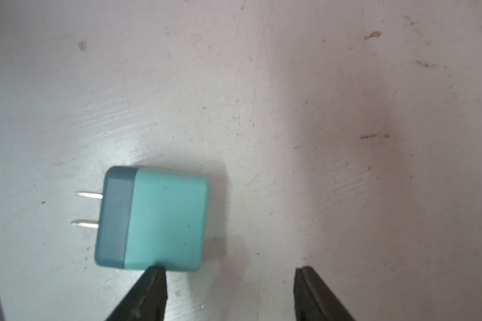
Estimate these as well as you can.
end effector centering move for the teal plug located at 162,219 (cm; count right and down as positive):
[-3.2, -2.0]
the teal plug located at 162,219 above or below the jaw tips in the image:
above
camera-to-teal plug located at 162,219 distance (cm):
9.7
